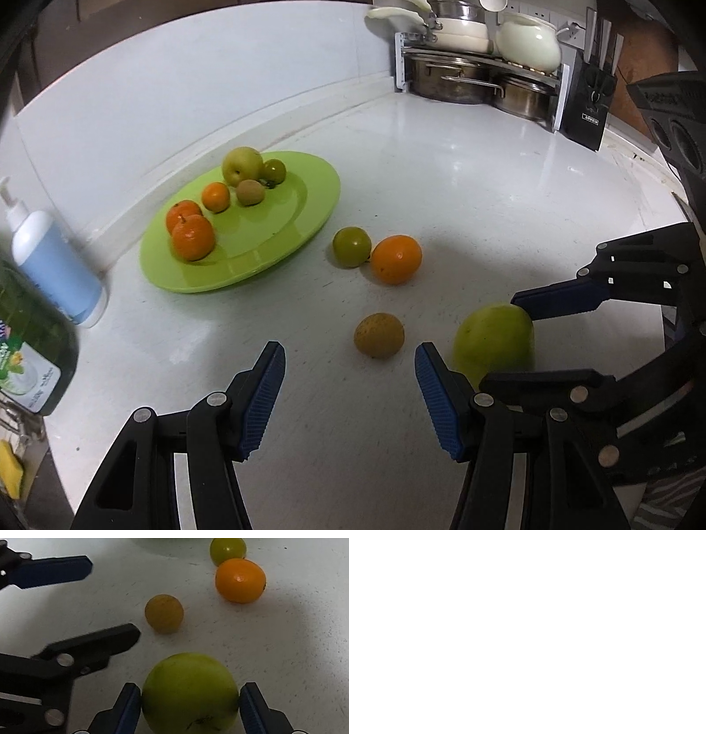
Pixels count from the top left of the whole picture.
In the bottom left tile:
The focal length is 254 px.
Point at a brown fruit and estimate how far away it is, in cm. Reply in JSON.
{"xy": [163, 614], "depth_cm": 16.7}
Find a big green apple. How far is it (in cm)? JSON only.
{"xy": [189, 697], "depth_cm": 10.1}
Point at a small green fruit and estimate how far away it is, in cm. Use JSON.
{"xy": [227, 549], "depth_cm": 19.0}
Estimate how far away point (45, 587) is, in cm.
22.9
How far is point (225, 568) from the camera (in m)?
0.174
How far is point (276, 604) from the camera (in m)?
0.182
